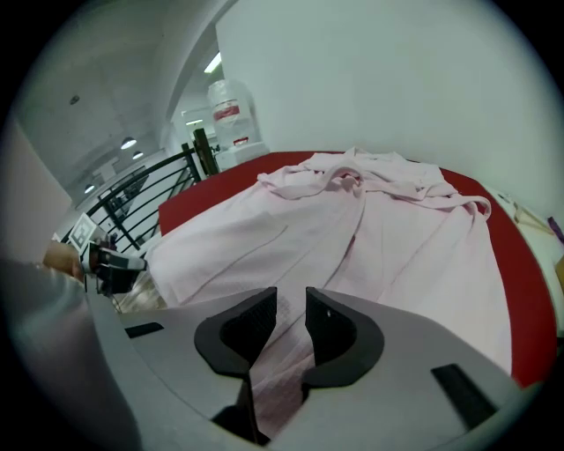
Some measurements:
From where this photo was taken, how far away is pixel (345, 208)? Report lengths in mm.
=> roughly 200 mm
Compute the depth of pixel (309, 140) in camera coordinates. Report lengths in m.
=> roughly 0.685 m
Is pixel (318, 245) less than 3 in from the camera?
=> nope
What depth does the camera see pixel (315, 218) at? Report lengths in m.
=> roughly 0.195 m
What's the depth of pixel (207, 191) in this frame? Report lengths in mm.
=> roughly 427 mm
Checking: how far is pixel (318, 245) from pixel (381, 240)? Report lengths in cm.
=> roughly 7.8 cm
